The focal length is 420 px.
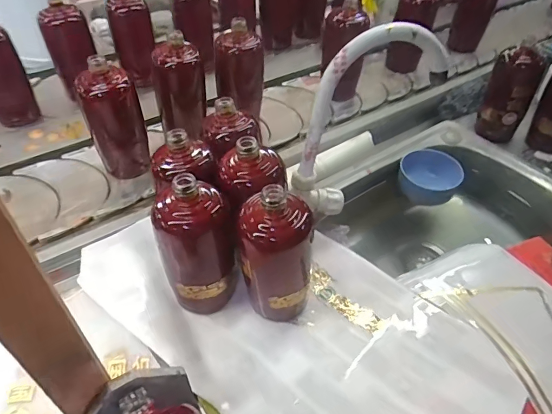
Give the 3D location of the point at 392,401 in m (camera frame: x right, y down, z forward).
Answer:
(0.126, 0.211, 0.451)

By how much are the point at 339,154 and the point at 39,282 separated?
568mm

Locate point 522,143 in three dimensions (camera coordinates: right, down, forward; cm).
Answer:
(47.1, -12.2, 79.5)

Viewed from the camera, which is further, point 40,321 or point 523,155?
point 523,155

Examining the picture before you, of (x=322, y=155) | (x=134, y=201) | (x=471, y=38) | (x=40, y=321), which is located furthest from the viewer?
(x=471, y=38)

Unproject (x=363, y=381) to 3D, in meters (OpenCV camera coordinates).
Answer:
(0.099, 0.196, 0.468)

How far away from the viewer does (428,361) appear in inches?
18.89

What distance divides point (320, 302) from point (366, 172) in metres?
0.31

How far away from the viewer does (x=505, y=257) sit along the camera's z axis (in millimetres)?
593

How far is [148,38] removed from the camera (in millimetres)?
838

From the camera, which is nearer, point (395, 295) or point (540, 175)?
point (395, 295)

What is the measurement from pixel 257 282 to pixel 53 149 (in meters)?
0.47

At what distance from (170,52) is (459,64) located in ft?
2.32

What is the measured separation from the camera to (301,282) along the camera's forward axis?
1.563 ft

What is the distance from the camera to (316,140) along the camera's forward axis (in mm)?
550

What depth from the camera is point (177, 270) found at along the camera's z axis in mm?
486

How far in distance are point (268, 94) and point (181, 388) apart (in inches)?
25.04

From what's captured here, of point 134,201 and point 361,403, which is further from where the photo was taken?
point 134,201

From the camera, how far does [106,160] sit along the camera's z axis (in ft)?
2.18

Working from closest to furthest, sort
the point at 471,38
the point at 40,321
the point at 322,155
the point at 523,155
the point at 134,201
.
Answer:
the point at 40,321 < the point at 134,201 < the point at 322,155 < the point at 523,155 < the point at 471,38

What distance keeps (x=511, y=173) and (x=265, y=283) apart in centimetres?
57.8

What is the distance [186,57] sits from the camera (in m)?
0.64

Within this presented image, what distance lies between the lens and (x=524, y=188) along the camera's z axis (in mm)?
767
